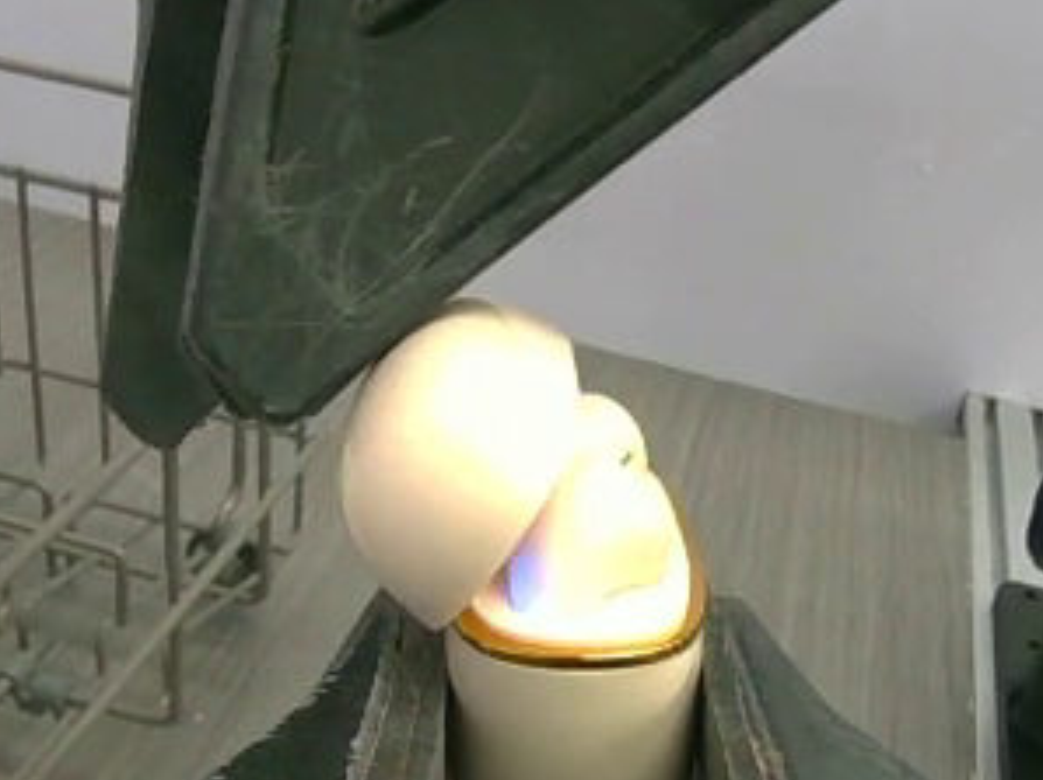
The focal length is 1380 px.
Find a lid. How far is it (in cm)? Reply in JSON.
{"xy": [467, 417], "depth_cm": 11.3}
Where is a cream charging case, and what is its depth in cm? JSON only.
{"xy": [575, 704], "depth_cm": 11.2}
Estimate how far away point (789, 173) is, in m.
0.789
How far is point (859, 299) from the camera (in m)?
0.818
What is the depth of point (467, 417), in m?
0.113
